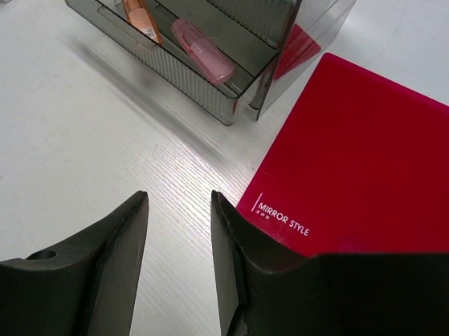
In the real world, how wide is the pink marker at column 214, row 63? Measure in m.
0.026 m.
what is distance of the orange marker at column 140, row 18 to the camera
Measure in m.
0.319 m.
